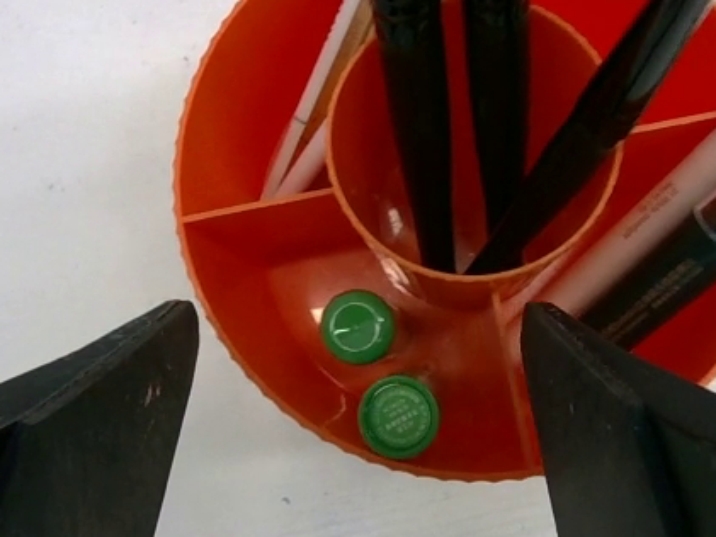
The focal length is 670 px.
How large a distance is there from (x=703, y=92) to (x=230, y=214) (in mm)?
126

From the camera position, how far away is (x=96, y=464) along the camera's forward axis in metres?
0.101

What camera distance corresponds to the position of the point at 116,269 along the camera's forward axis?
0.269 m

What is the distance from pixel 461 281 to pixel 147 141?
0.186m

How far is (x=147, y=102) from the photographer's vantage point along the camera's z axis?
10.88 inches

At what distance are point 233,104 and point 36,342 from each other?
0.473ft

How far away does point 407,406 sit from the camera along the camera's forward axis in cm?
16.4

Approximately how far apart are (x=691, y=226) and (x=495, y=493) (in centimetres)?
13.0

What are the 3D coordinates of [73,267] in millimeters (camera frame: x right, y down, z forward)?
(-114, -1, 271)

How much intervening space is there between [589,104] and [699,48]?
0.074m

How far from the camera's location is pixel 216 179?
0.610ft

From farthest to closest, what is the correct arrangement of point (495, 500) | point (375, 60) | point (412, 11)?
point (495, 500) > point (375, 60) > point (412, 11)

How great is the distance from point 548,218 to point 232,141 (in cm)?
9.8

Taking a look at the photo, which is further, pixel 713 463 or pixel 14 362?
pixel 14 362

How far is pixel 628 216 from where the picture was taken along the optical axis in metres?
0.164

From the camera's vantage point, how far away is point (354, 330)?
180 mm

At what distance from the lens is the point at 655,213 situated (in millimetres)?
156

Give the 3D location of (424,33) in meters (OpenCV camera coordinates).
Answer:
(0.012, -0.043, 0.119)

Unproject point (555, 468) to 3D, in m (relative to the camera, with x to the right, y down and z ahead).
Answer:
(0.037, 0.037, 0.123)

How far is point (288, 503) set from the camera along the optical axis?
0.814ft

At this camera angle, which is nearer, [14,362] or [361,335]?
[361,335]

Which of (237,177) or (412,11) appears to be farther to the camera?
(237,177)

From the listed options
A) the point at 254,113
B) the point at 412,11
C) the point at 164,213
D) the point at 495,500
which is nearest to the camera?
the point at 412,11
